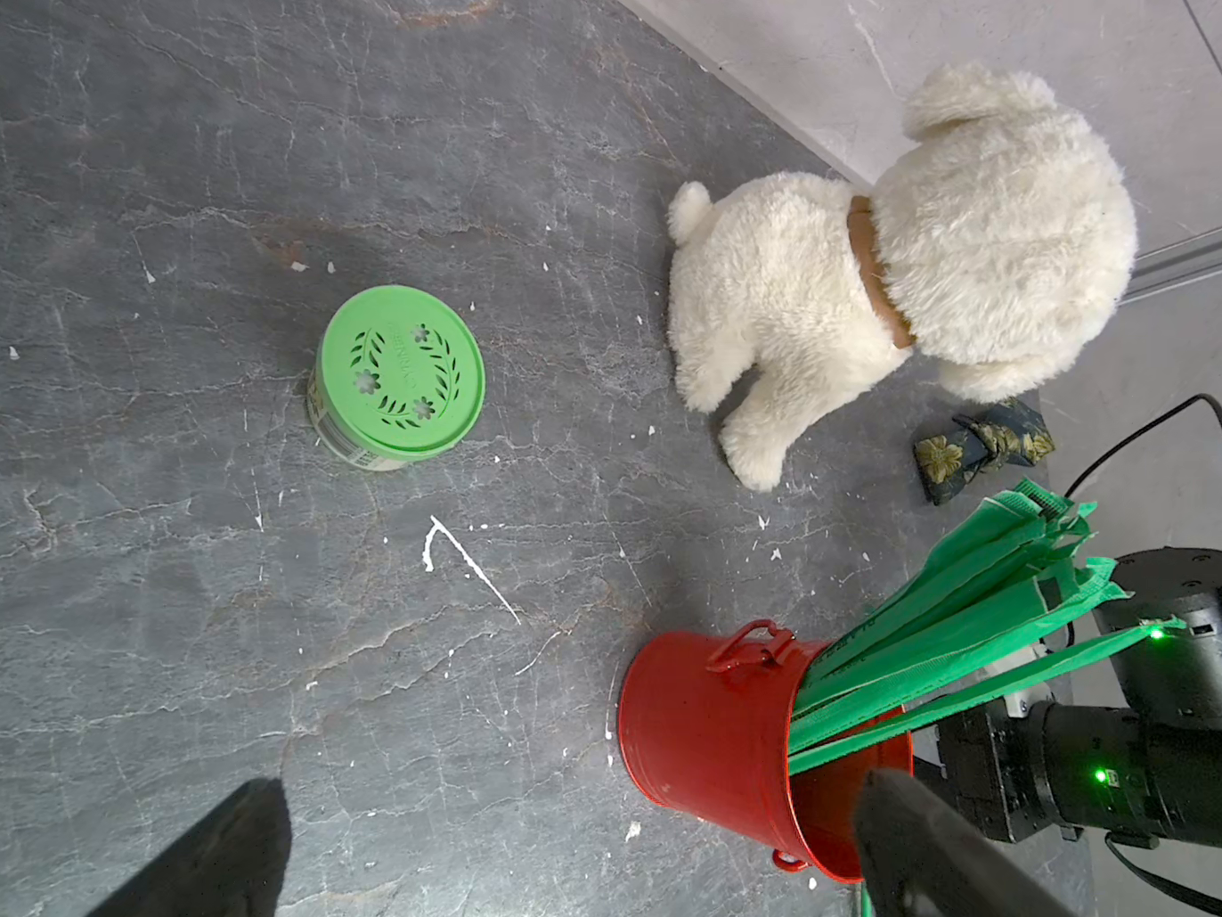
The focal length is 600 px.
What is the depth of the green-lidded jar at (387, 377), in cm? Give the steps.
Actual size ≈ 6.6 cm
Edges: (317, 358), (481, 404)
Size in the image = √((481 − 317)² + (404 − 358)²) = 170 px
Depth = focal length × actual size ÷ size in the image = 600 × 6.6 ÷ 170 = 23.3 cm
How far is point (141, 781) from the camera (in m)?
0.22
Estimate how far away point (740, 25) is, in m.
0.47
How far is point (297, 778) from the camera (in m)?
0.24
